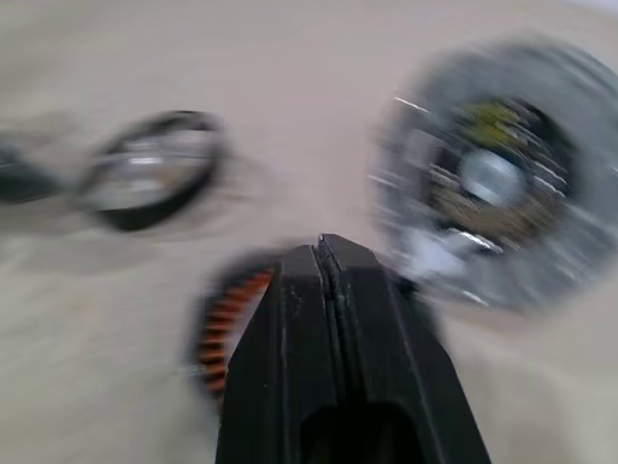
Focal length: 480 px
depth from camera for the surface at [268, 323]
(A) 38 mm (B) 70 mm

B

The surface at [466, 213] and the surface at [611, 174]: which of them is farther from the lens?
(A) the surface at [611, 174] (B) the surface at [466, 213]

B

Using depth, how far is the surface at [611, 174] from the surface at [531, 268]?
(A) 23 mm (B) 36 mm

B

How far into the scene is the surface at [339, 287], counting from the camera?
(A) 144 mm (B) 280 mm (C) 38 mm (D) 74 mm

D

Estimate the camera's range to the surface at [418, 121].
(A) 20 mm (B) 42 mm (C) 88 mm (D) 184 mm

D

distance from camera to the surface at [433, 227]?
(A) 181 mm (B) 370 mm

A

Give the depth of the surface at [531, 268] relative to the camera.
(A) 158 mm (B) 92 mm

A

